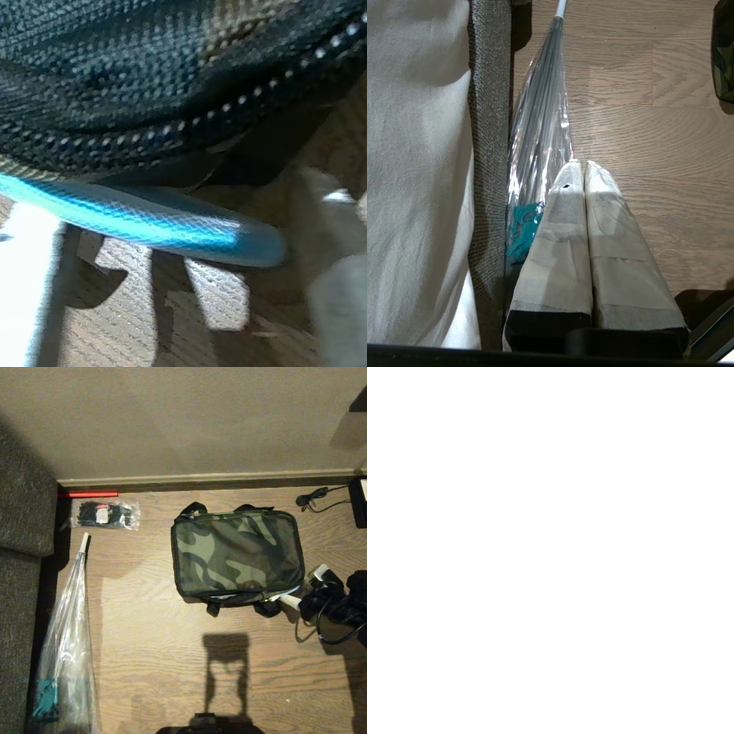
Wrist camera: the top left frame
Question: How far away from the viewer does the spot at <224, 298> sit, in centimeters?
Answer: Estimated at 20 centimeters.

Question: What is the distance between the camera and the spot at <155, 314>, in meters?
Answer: About 0.20 meters.

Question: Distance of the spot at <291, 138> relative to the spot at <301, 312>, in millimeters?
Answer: The distance is about 74 millimeters.

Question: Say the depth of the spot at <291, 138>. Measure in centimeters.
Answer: Looks like 20 centimeters.

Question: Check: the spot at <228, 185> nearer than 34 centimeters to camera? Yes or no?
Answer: Yes.

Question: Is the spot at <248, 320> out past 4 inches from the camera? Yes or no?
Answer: Yes.

